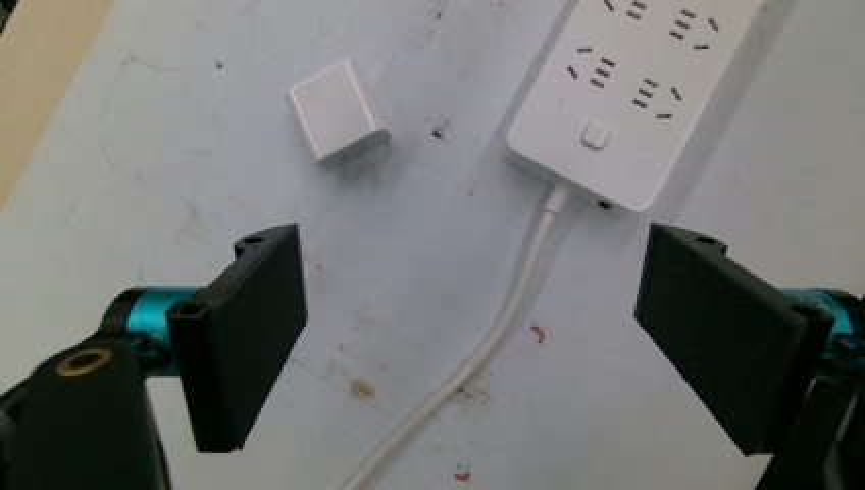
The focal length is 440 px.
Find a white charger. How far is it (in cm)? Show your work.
Position in the image: (331, 105)
Endpoints: (315, 76), (358, 156)
Apparent size = sqrt((358 - 315)**2 + (156 - 76)**2) = 91 px
Real size ~ 5.1 cm
Distance = focal length * real size / apparent size = 440 * 5.1 / 91 = 24.7 cm
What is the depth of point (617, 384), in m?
0.255
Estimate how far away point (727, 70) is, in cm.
26.6
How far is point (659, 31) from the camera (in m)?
0.244
